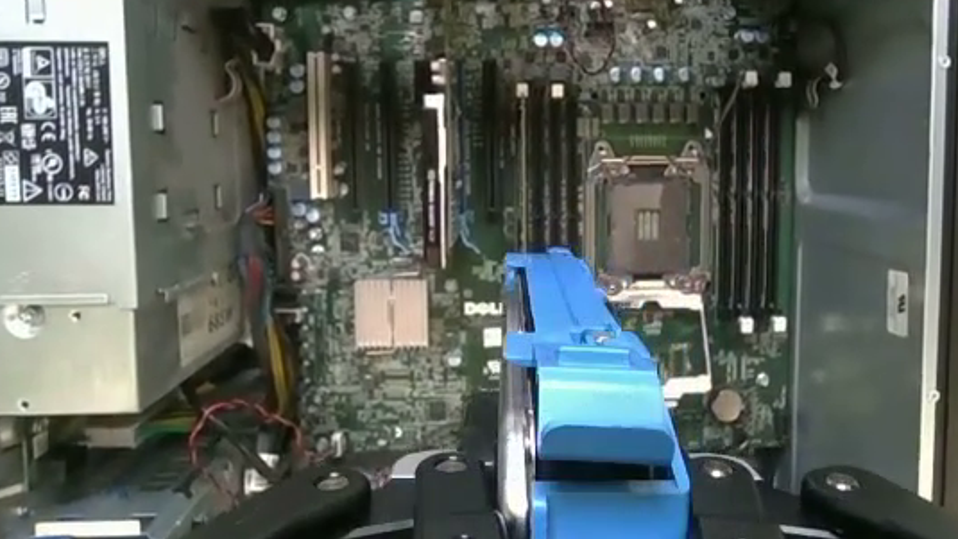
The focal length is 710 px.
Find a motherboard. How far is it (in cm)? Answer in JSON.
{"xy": [607, 120], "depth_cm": 42.0}
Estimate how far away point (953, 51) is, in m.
0.285
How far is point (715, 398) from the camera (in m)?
0.434
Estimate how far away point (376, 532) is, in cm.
10.3
